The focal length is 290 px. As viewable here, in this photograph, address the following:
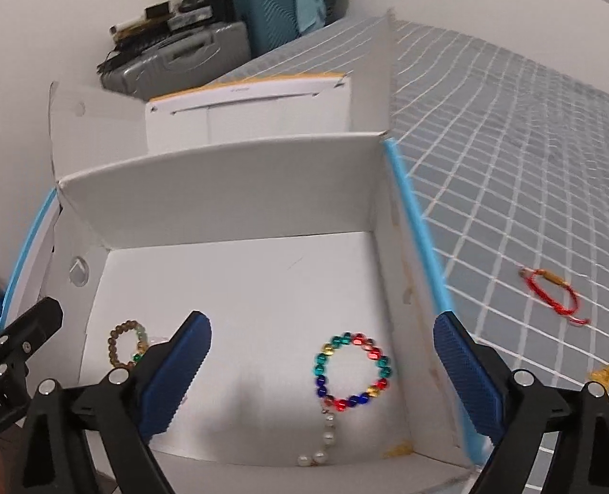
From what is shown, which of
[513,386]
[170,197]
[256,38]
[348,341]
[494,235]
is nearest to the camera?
[513,386]

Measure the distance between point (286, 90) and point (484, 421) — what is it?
1.493 feet

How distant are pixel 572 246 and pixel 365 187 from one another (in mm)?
310

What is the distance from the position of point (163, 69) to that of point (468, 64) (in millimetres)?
853

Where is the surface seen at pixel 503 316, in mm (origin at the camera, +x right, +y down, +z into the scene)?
(190, 69, 230)

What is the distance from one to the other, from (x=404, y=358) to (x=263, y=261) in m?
0.164

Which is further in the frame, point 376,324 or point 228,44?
point 228,44

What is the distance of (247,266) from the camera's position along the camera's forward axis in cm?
29.1

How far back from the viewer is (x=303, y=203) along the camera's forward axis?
26.9 centimetres

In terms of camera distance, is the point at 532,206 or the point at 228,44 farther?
the point at 228,44

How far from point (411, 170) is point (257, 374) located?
0.318m

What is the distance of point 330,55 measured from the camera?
0.710 metres

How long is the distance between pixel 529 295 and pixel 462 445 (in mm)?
220

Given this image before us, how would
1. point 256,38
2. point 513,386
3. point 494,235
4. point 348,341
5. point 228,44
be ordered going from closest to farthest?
point 513,386, point 348,341, point 494,235, point 228,44, point 256,38

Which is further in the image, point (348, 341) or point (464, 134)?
point (464, 134)

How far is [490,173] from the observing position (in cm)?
37.0

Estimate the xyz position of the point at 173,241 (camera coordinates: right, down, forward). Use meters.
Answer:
(-0.148, -0.005, 0.308)

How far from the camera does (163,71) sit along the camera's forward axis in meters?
0.603

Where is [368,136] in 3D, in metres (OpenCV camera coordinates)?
(0.049, -0.085, 0.212)

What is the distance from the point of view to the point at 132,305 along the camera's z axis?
0.891 ft

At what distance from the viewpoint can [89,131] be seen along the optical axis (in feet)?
0.895

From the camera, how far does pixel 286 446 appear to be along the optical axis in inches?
7.49

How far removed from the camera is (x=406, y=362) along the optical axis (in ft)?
0.636
